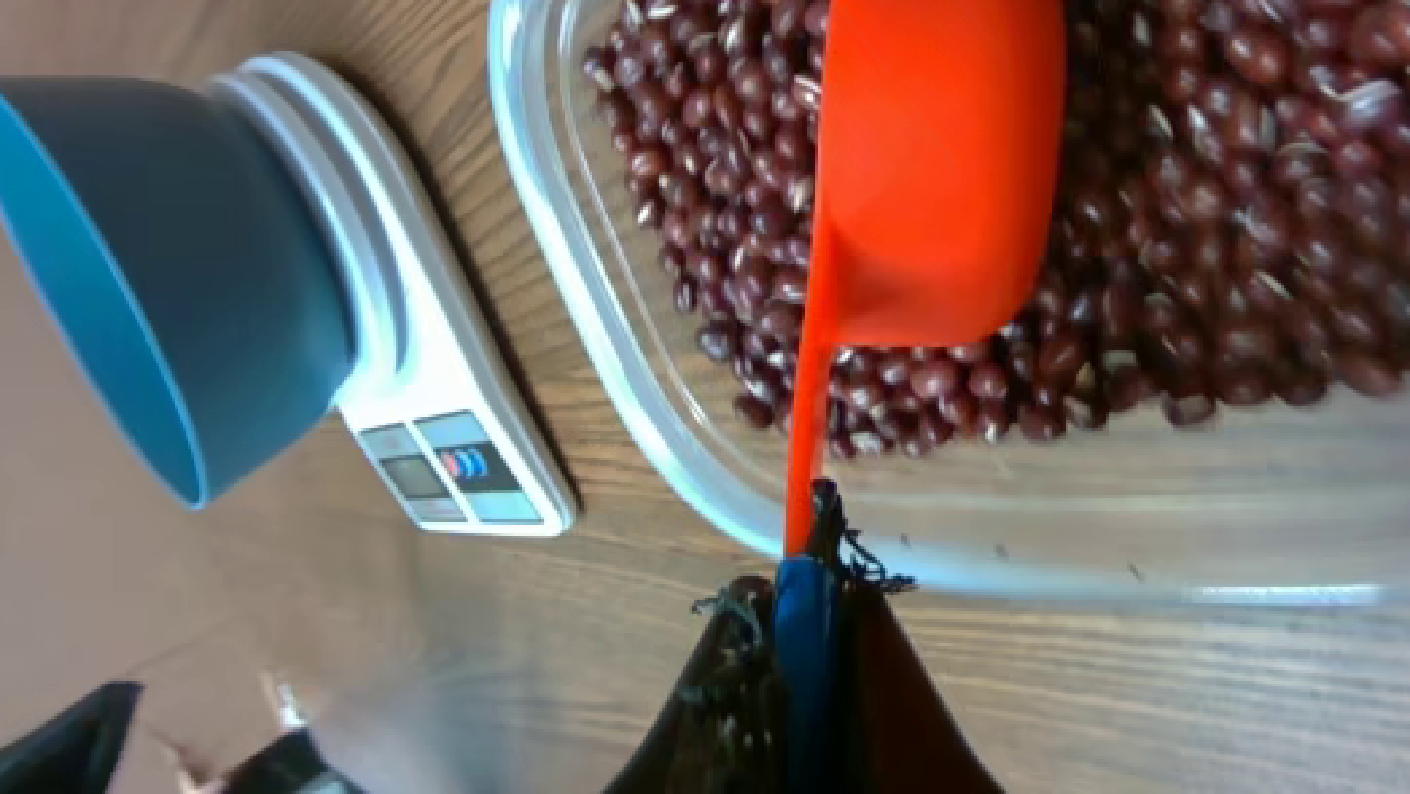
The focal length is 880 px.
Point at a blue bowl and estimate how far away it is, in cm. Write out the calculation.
Pixel: (157, 219)
Edge pixels: (73, 78), (287, 446)
Size in the image = √((287 - 73)² + (446 - 78)²) = 426 px
Real size ≈ 13.9 cm
Depth = focal length × real size / size in the image = 880 × 13.9 / 426 = 28.7 cm
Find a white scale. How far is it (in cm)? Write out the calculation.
Pixel: (434, 407)
Edge pixels: (259, 56), (499, 535)
Size in the image = √((499 - 259)² + (535 - 56)²) = 536 px
Real size ≈ 21.6 cm
Depth = focal length × real size / size in the image = 880 × 21.6 / 536 = 35.5 cm
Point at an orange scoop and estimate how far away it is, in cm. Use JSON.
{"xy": [940, 111], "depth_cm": 10.3}
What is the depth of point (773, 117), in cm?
14.7
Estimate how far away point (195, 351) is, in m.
0.27
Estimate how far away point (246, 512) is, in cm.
77.7
